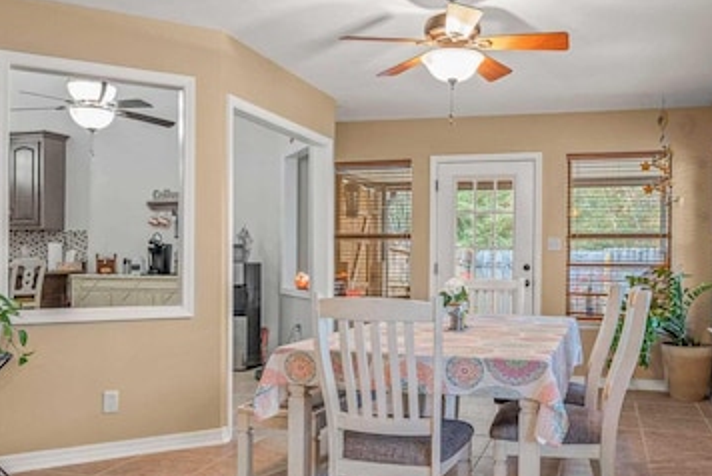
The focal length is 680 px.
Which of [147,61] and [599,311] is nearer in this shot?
[147,61]

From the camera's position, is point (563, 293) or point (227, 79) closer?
point (227, 79)

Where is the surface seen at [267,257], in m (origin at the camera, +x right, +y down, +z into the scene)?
(-0.89, 0.20, 6.98)

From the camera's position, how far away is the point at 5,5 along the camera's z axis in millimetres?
3644

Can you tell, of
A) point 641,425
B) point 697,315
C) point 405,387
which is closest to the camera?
point 405,387

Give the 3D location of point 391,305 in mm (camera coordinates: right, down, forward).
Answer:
(117, 216, 2156)

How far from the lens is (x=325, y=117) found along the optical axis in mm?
5663

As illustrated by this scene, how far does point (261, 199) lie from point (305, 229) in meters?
0.70

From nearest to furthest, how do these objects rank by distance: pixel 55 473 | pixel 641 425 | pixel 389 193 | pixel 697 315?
1. pixel 55 473
2. pixel 641 425
3. pixel 697 315
4. pixel 389 193

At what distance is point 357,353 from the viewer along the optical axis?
2299 mm

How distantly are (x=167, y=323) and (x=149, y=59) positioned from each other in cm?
149

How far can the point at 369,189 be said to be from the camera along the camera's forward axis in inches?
255

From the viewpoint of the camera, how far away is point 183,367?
13.1 feet

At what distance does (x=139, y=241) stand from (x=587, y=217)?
426cm

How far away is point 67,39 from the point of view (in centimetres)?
376

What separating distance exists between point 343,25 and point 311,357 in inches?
84.6

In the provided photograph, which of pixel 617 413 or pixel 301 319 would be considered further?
pixel 301 319

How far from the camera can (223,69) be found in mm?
4141

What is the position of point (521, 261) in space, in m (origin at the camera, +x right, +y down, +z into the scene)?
(1.48, 0.21, 5.93)

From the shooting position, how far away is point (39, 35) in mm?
3708

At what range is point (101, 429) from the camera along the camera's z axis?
3.80 metres

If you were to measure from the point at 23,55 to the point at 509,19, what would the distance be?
2.55m

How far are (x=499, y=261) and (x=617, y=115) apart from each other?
1.63 m
